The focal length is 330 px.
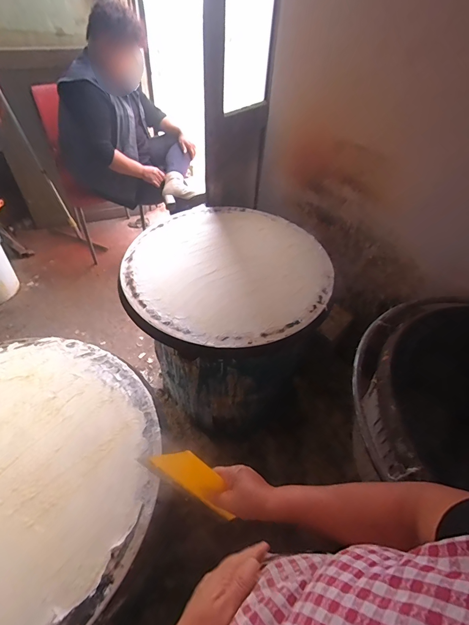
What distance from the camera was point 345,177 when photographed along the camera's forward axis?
1174 mm

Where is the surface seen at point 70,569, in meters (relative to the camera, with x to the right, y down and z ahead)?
(-0.256, 0.401, 0.514)

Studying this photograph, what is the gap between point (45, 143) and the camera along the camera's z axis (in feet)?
6.296

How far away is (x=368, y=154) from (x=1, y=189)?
7.253ft

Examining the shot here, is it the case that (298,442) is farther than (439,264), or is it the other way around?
(298,442)

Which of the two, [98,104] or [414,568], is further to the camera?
[98,104]

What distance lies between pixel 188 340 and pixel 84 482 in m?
0.359

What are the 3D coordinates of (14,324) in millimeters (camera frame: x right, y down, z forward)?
(-1165, 64, 1746)

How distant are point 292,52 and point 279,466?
4.847 ft

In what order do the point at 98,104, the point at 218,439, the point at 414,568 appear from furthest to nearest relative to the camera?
the point at 98,104
the point at 218,439
the point at 414,568

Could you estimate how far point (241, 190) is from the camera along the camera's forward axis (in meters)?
1.401

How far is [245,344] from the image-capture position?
2.642ft

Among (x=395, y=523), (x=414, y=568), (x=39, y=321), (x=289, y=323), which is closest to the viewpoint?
(x=414, y=568)

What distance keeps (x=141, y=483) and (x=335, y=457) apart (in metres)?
0.975

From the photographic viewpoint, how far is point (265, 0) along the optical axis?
1.139 metres

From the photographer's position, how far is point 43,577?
50.2 centimetres

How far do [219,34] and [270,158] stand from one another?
49.2cm

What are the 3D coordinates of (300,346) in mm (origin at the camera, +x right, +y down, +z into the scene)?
(303, 158, 1507)

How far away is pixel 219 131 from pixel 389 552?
1.242 m

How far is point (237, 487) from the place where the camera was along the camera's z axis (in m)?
0.491

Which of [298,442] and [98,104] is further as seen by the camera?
[98,104]

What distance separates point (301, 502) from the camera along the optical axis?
1.437ft

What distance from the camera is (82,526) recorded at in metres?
0.551
